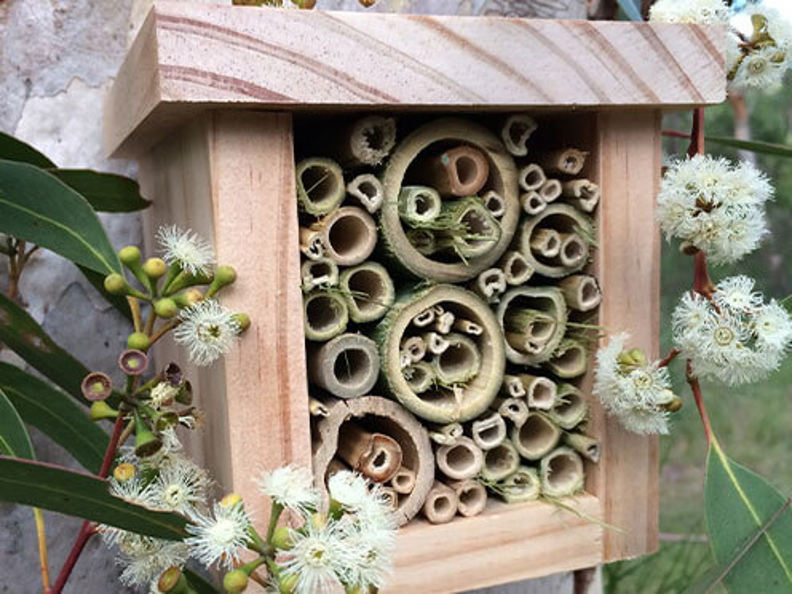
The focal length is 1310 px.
Operator: please estimate depth for the small bamboo tube at <345, 366>
I need it in millimeters. No need to be exact.
Robot: 458
Operator: Checking: how far is the large bamboo tube at <494, 184> from my camera right now (millimeters)? No need to be exact.
Robot: 474
Operator: How big is the wooden side panel at <631, 316> along its longest side (millimeters)? No need to be exact.
Robot: 164
